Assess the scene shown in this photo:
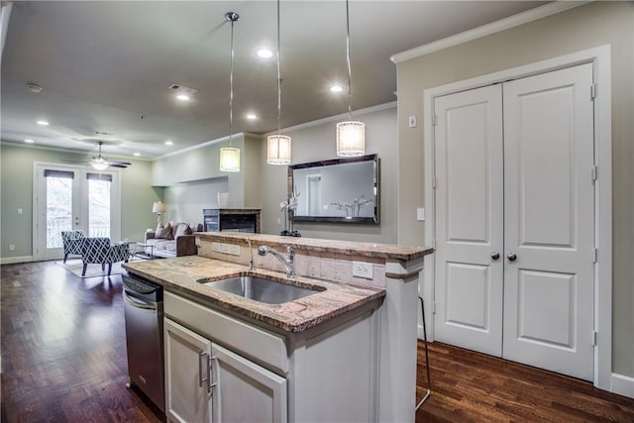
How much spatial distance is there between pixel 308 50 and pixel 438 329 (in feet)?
9.43

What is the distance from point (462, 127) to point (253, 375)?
257 cm

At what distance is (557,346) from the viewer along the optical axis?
2.35 meters

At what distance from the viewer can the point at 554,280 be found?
7.73 ft

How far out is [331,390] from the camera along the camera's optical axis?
129 centimetres

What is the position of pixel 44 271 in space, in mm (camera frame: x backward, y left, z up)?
(-6227, 5430, -1202)

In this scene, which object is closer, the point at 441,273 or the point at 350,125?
the point at 350,125

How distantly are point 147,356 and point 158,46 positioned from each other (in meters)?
2.63

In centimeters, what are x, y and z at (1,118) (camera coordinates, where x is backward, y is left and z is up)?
(-512, 517, 152)

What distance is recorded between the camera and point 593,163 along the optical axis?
2189 millimetres

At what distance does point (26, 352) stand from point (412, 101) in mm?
4206

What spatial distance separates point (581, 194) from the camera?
7.36 feet

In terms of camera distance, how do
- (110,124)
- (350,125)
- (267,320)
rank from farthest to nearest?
1. (110,124)
2. (350,125)
3. (267,320)

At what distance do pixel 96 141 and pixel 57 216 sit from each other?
2434 mm

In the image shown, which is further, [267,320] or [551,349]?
[551,349]

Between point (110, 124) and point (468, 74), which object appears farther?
point (110, 124)

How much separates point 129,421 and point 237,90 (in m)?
3.50

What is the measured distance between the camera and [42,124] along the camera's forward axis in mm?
5547

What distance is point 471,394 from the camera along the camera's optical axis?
2.12 metres

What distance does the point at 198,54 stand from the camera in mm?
3064

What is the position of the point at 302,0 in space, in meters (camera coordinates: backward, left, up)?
(-2.26, 0.10, 1.52)

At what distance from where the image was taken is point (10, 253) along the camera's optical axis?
7117 mm

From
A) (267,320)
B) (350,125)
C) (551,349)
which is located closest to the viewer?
(267,320)
